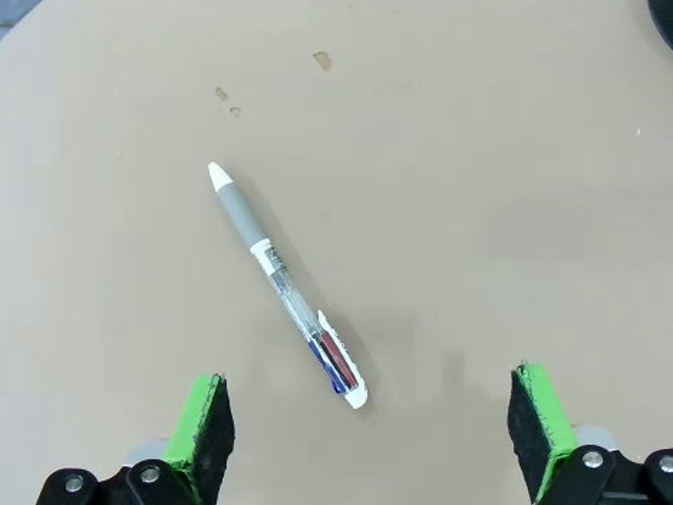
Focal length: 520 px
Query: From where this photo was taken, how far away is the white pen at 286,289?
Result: 24.5cm
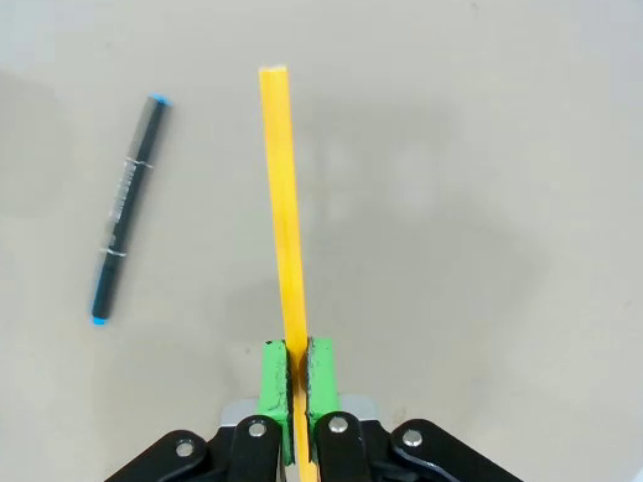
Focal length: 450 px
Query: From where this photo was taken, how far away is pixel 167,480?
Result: 8.2cm
